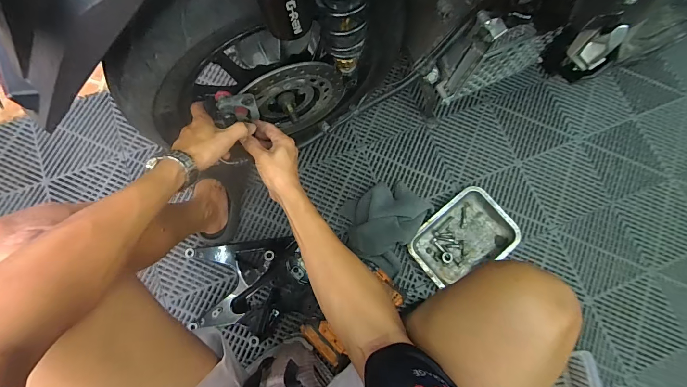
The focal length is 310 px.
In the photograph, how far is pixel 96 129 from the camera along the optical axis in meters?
0.821

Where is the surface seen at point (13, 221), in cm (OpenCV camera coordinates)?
(-32.7, 2.7, 30.8)

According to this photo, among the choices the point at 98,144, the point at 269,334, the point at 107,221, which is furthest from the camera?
the point at 98,144

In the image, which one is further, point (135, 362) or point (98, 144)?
point (98, 144)

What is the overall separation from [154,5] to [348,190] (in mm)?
575

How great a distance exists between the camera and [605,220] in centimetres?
83.4

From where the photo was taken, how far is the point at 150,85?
400 millimetres

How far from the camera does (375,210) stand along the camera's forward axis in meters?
0.750

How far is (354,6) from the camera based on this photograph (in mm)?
315

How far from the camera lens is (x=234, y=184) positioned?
2.611 ft

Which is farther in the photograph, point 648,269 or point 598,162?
point 598,162

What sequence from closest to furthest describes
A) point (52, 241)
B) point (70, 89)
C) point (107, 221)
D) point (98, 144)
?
point (52, 241), point (107, 221), point (70, 89), point (98, 144)

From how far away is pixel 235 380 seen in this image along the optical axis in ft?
1.476

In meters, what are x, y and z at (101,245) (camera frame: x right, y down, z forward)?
(-0.220, 0.047, 0.283)

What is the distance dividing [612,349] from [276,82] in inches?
38.88

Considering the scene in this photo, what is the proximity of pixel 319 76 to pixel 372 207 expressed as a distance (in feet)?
1.129

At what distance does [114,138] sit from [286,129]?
52.3 centimetres

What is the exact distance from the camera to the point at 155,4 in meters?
0.341

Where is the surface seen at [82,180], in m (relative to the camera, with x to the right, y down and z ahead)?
(-0.673, -0.034, 0.802)

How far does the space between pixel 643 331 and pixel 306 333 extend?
80.8 cm

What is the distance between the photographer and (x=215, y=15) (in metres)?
0.349

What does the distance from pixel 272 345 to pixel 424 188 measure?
55.3 cm

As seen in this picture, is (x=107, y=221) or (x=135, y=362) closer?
(x=107, y=221)
